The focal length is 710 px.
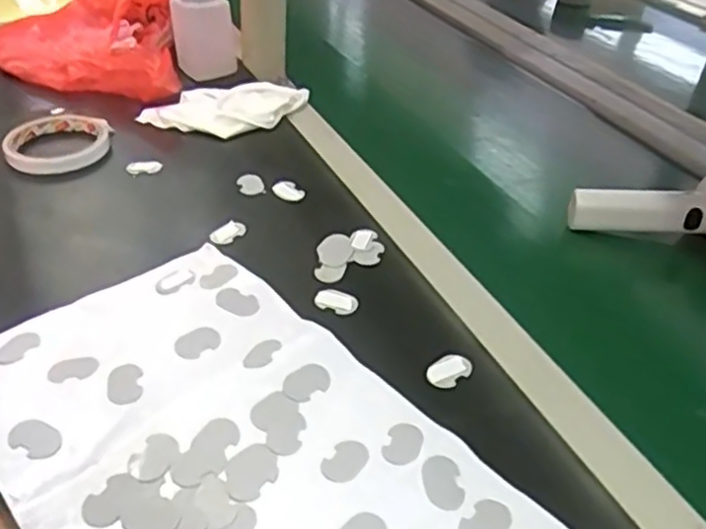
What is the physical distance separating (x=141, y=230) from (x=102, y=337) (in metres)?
0.140

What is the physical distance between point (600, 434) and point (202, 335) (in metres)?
0.242

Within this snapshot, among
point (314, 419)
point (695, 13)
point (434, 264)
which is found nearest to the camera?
point (314, 419)

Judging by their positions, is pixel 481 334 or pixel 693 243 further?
pixel 693 243

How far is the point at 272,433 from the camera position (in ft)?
1.292

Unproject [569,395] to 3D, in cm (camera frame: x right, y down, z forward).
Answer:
(12.6, 7.6, 41.6)

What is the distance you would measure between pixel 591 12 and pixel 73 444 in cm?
103.1

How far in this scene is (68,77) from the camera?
0.744m

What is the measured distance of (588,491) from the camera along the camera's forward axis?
0.361m

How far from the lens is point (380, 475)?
37.2 cm

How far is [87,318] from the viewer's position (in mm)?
470

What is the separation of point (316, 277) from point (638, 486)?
0.817 feet

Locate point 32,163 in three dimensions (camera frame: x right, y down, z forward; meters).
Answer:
(-0.279, -0.088, 0.619)

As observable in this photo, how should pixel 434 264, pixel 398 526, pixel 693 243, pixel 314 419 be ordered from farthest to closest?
pixel 693 243
pixel 434 264
pixel 314 419
pixel 398 526

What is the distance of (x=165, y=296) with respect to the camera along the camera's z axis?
48.6cm

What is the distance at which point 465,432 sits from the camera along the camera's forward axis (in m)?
0.392

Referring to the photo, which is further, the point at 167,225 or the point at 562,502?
the point at 167,225

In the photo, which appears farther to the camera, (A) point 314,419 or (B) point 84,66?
(B) point 84,66

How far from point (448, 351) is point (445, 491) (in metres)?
0.101

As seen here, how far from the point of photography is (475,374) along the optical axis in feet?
1.413

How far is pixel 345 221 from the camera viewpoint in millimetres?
558

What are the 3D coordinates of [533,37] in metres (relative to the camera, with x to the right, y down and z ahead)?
(0.240, -0.300, 0.945)

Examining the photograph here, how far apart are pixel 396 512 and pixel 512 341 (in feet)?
0.480
